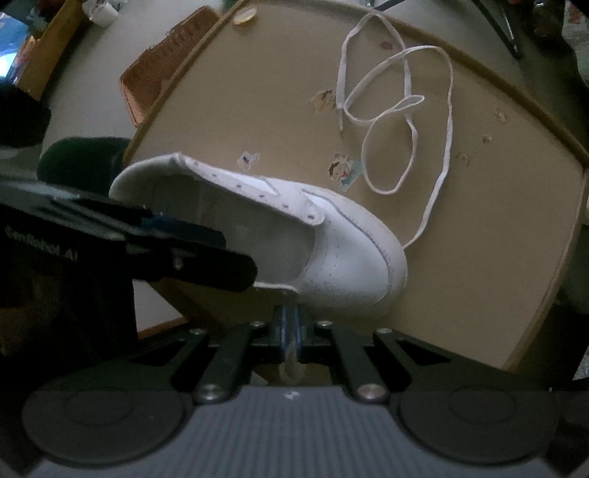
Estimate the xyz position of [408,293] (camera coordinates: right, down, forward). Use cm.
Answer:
(9.7, 3.9, 21.2)

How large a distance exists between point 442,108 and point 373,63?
0.269 feet

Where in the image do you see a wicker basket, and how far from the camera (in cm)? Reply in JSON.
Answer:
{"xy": [162, 74], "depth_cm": 73.8}

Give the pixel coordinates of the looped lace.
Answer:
(409,121)

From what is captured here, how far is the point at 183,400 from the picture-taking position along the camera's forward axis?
5.1 centimetres

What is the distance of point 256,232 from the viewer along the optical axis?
7.61 inches

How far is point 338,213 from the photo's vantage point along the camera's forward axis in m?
0.182

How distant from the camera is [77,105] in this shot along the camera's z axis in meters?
1.014

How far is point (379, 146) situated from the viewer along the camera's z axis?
0.219 m

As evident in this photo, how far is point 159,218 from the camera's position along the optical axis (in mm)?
169

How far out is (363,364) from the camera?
2.66 inches

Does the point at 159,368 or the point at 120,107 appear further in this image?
the point at 120,107

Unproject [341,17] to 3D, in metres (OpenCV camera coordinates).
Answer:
(0.057, -0.263, 0.226)

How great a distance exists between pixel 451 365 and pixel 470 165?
0.688 feet

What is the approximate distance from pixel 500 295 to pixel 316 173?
0.661 ft

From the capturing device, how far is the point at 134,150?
0.283 metres

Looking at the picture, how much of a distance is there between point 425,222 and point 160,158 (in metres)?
0.218

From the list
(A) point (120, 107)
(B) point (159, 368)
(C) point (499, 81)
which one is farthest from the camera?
(A) point (120, 107)

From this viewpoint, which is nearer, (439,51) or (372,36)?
(439,51)
